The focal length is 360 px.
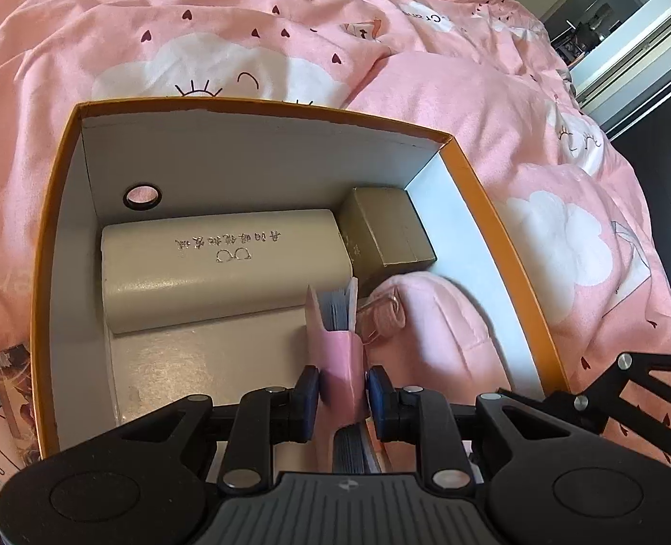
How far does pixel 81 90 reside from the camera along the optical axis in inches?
7.31

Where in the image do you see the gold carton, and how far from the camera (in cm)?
(386, 230), 21.3 cm

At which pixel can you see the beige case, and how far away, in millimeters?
[221,268], 191 millimeters

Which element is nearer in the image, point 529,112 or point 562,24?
point 529,112

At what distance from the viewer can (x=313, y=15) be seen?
0.35 meters

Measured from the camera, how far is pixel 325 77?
0.29 meters

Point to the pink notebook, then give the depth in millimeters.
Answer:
(341, 367), 126 millimeters

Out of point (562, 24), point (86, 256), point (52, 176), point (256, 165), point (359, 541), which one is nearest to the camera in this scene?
point (359, 541)

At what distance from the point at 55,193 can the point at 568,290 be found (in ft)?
1.01

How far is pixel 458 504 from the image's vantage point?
0.164 feet

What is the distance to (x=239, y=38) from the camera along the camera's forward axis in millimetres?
269

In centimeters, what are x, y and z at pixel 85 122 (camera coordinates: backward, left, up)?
(-11.3, 10.5, 6.4)

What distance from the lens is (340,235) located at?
0.23 m

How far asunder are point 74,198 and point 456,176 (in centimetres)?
19.9

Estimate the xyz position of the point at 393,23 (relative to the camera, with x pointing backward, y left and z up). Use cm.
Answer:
(-42.6, -8.1, 36.7)

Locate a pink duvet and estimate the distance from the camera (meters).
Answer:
(562, 219), 0.250 meters

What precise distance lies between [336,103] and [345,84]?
28mm

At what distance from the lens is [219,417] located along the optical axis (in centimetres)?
8.6

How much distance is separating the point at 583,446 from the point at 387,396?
0.06 metres

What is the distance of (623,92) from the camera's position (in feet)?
3.67

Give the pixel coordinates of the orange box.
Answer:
(494, 209)
